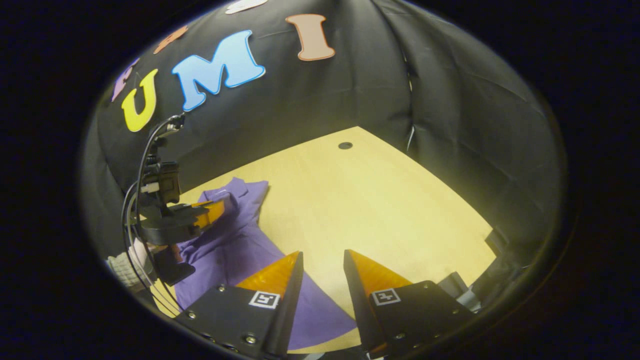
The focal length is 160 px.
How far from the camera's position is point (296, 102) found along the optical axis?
546mm

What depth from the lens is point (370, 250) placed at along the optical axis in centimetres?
26.3

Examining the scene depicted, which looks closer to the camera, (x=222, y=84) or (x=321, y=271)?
(x=321, y=271)

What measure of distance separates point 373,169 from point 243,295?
0.45 meters

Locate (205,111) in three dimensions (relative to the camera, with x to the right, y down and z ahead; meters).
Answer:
(-0.436, -0.309, 0.429)

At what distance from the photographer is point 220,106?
1.450 ft

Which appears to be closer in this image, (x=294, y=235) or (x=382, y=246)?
(x=382, y=246)

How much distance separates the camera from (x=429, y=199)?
311 mm

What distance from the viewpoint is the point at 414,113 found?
0.57m

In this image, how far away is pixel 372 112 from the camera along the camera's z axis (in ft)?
2.07

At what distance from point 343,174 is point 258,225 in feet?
0.93

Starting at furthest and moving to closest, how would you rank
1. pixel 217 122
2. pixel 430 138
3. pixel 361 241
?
pixel 430 138, pixel 217 122, pixel 361 241

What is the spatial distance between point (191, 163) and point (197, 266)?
514 mm

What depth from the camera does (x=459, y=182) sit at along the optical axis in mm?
514

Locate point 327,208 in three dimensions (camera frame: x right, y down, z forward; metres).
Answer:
(0.015, 0.064, 0.371)

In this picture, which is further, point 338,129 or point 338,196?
point 338,129

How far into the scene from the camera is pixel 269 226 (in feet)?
1.18

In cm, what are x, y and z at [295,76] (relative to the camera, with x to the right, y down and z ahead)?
(-9.4, -45.3, 46.5)

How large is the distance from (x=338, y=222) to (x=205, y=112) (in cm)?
62.9

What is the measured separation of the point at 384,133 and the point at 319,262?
26.90 inches

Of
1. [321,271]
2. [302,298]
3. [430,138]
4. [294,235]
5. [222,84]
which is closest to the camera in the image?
[302,298]

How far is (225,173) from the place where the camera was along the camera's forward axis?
2.102ft

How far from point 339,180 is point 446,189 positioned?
0.29m
